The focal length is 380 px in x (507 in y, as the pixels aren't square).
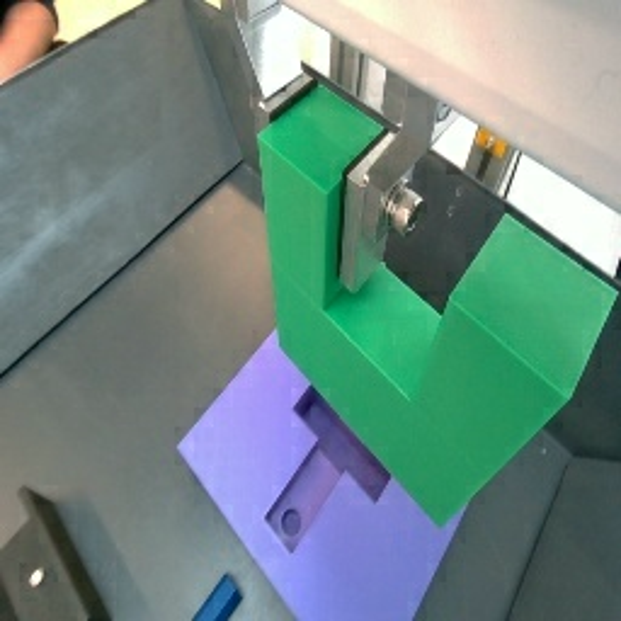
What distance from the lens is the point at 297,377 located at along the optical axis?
1.298ft

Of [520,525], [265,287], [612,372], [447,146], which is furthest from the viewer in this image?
[447,146]

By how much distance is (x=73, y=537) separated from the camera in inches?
14.98

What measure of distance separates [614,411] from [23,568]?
0.573m

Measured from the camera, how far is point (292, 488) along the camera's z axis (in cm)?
36.8

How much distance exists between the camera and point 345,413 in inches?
7.18

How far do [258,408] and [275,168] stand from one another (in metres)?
0.282

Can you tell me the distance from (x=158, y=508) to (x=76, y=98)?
0.398m

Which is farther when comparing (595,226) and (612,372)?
(595,226)

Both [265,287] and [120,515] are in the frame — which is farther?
[265,287]

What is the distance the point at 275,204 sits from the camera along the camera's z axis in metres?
0.135

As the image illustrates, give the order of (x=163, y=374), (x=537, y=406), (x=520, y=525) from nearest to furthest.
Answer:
1. (x=537, y=406)
2. (x=520, y=525)
3. (x=163, y=374)

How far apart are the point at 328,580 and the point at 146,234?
41.3 centimetres

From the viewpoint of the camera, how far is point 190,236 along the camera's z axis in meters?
0.546

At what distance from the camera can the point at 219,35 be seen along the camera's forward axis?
0.499 meters

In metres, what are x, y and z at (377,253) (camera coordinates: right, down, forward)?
(0.027, -0.015, 0.137)

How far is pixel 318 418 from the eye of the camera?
0.417 metres

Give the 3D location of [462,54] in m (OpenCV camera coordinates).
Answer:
(0.028, -0.033, 0.065)

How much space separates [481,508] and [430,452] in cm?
30.7

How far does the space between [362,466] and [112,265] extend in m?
0.382

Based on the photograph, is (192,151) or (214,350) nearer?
(214,350)

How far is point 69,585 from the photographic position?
1.050 feet

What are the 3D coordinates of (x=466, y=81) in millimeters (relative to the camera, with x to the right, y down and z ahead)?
(29, -30, 67)
